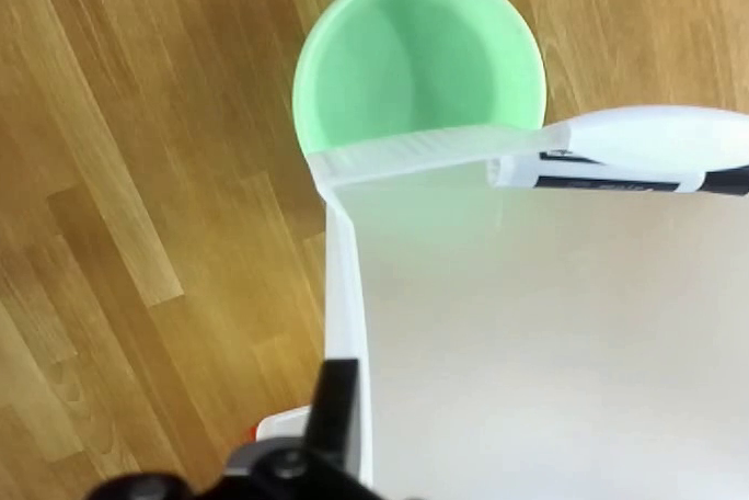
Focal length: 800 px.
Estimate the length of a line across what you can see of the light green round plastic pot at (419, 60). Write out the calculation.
Physical size ~ 13.0 cm
Edges: (304, 45), (525, 21)
Size in pixels = sqrt((525 - 304)**2 + (45 - 21)**2) = 222 px
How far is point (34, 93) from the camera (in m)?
0.484
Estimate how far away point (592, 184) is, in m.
0.333
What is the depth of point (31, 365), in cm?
54.0
